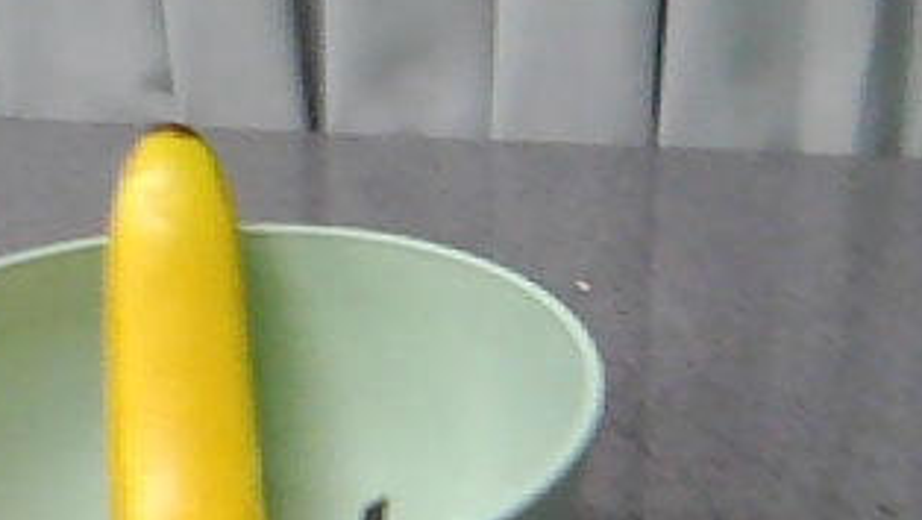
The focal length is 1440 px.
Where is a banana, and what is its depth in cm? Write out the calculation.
Pixel: (180, 386)
Endpoints: (108, 373), (252, 363)
Apparent size = sqrt((252 - 108)^2 + (373 - 363)^2) = 144 px
Actual size: about 3.8 cm
Depth = focal length * actual size / apparent size = 1440 * 3.8 / 144 = 38.0 cm
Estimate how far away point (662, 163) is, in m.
0.767
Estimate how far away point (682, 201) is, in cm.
70.8
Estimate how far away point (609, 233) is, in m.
0.676
